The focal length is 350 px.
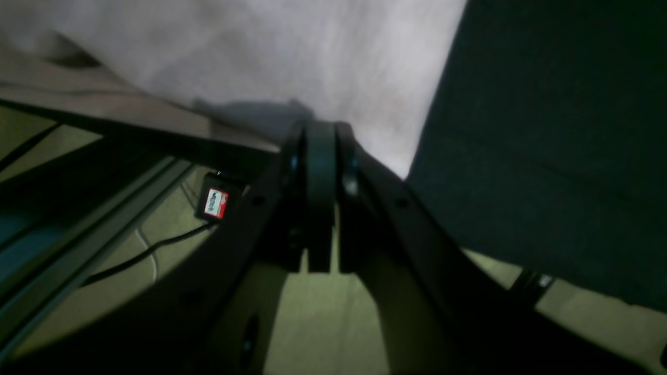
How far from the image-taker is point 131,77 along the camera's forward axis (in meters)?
0.141

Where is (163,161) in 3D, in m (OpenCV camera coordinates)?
(-0.151, -0.023, 0.304)

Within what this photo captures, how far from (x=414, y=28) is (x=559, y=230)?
134 millimetres

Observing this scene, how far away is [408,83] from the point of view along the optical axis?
151 mm

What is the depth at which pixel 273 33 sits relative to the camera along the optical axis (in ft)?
0.458

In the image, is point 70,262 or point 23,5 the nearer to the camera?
point 23,5

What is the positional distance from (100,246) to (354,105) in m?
0.208

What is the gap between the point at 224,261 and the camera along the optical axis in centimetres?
6.4

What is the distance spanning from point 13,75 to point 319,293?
1.084m

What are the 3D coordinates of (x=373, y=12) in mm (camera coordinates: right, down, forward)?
(16, -71, 139)

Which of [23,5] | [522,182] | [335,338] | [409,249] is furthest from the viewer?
[335,338]

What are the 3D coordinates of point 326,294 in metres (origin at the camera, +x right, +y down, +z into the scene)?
(-0.025, 0.350, 1.149)

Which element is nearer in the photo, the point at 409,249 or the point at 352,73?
the point at 409,249

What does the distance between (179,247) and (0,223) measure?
2.979 feet

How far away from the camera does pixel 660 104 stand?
0.540 feet

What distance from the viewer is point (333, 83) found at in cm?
14.7

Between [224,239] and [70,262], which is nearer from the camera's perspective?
[224,239]

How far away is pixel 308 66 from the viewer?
0.145 metres

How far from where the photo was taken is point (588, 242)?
0.636 feet

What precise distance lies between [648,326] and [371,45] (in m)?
1.644

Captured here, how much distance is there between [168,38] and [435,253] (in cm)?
13.4

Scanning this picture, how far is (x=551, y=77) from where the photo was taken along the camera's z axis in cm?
15.7

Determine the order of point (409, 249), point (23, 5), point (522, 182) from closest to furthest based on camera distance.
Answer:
point (409, 249)
point (23, 5)
point (522, 182)
